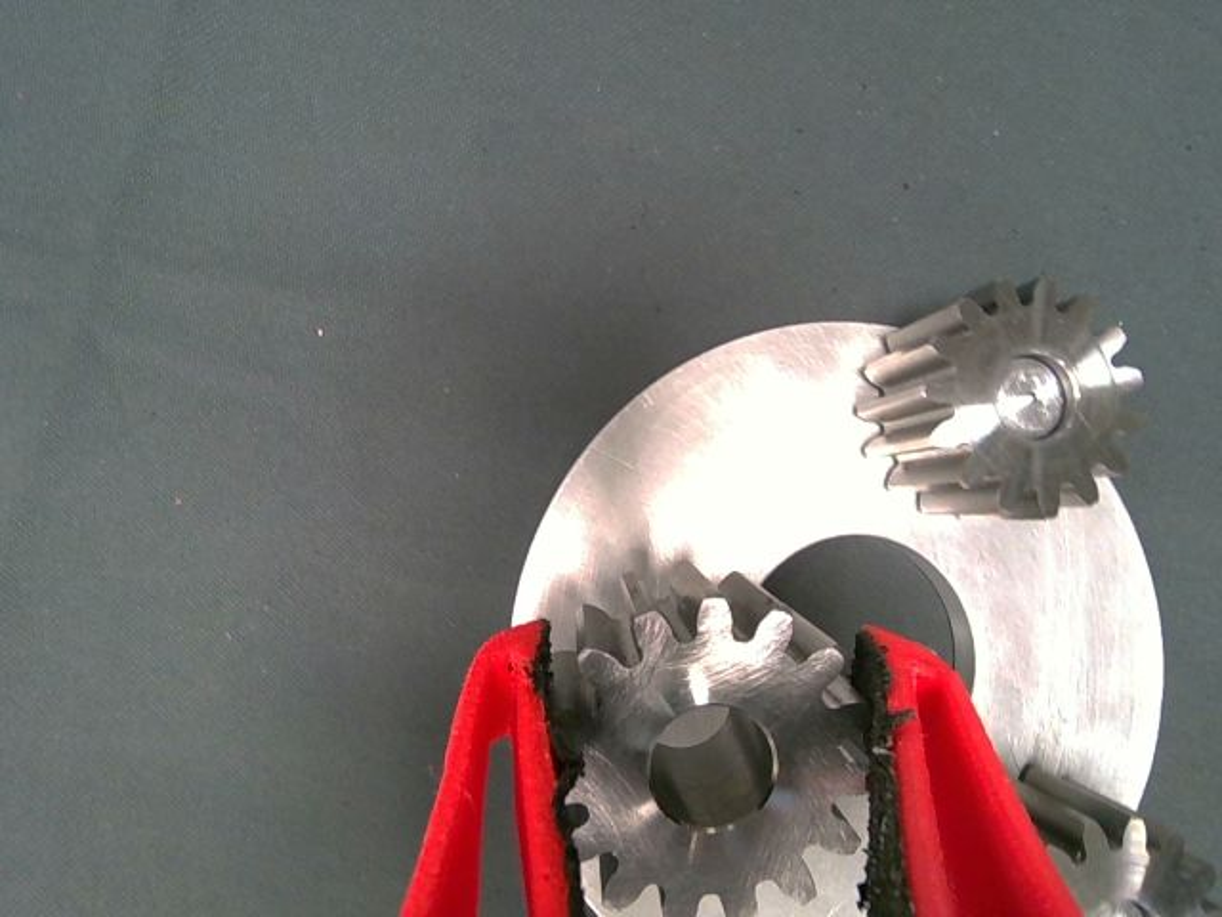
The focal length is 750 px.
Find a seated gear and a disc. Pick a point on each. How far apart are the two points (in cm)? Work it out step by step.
Seated gear: pixel (1003, 400), depth ~ 12.4 cm
Disc: pixel (707, 461), depth ~ 14.1 cm
Difference across the image ~ 4.9 cm
Depth difference = 14.1 - 12.4 = 1.7 cm
Straight-line distance = sqrt(difference across the image**2 + depth difference**2) = sqrt(4.9**2 + 1.7**2) = 5.2 cm
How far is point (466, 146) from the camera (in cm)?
14.6
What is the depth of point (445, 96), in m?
0.147
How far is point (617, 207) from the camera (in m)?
0.150
